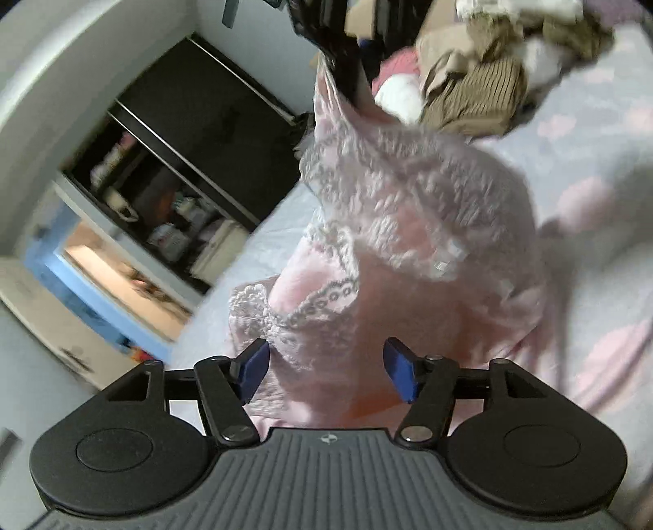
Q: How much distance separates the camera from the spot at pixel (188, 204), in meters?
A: 2.37
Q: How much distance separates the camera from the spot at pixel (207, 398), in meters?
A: 0.07
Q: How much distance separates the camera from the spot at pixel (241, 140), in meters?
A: 2.25
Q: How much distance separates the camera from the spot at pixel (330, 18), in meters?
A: 0.13
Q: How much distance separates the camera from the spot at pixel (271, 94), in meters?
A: 2.24
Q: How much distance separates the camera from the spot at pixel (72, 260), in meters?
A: 2.67
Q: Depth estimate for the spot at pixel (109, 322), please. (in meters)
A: 2.89
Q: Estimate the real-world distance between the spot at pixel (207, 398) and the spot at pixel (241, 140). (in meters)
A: 2.53
